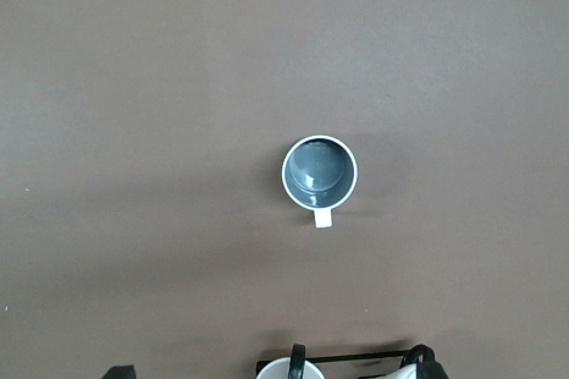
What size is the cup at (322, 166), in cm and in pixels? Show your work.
Physical size ≈ 9.6 cm
Endpoints: (300, 205), (338, 141)
Size in pixels = √((338 − 300)² + (205 − 141)²) = 74 px
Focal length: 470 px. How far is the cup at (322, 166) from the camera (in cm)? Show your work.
Depth = focal length × physical size / size in pixels = 470 × 9.6 / 74 = 61.0 cm
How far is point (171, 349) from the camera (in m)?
0.66
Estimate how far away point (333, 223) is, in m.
0.63
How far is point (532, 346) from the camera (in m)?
0.66
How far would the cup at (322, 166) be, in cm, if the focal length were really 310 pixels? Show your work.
Depth = focal length × physical size / size in pixels = 310 × 9.6 / 74 = 40.2 cm
